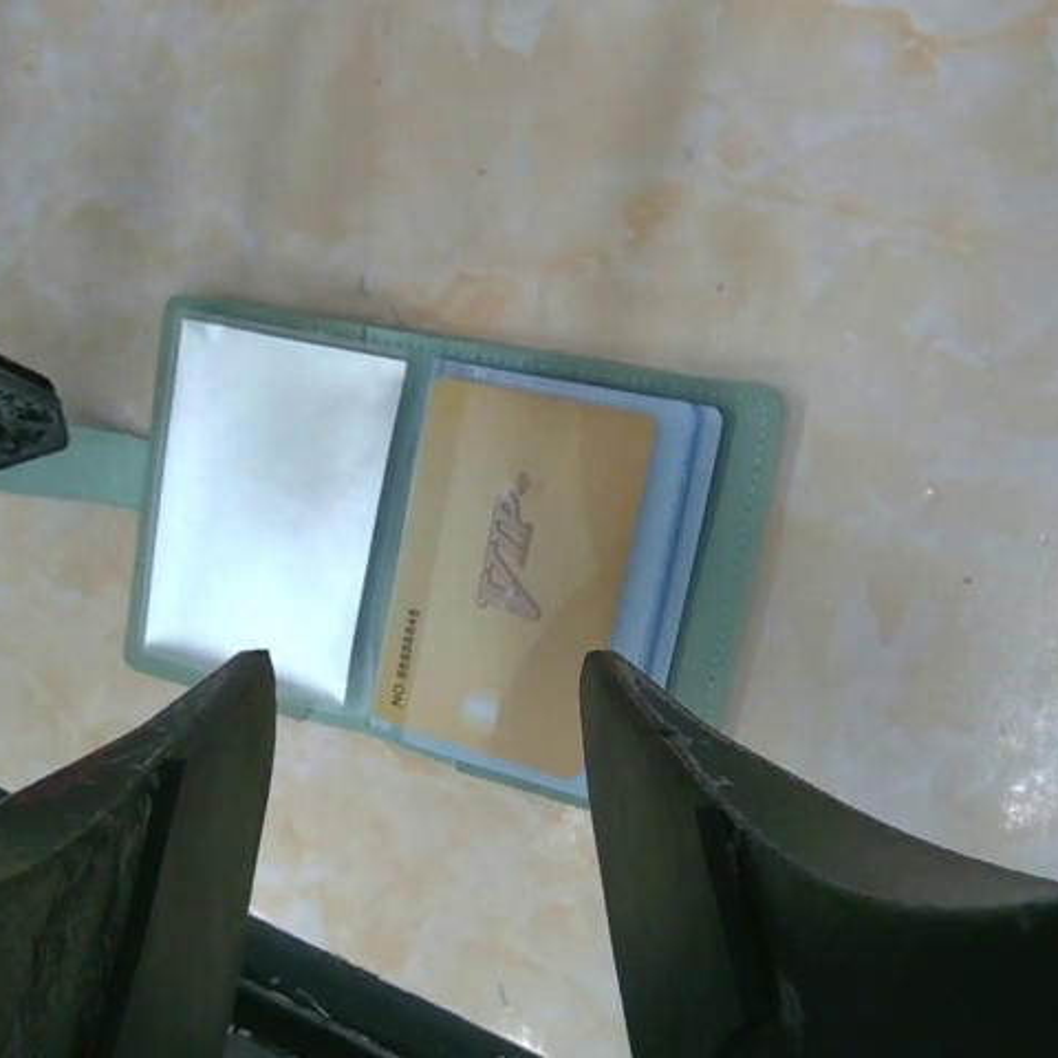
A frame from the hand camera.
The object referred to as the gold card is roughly 8.6 cm long.
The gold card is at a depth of 22.0 cm.
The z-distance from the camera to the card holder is 23.0 cm.
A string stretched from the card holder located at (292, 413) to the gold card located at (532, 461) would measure 5.9 cm.
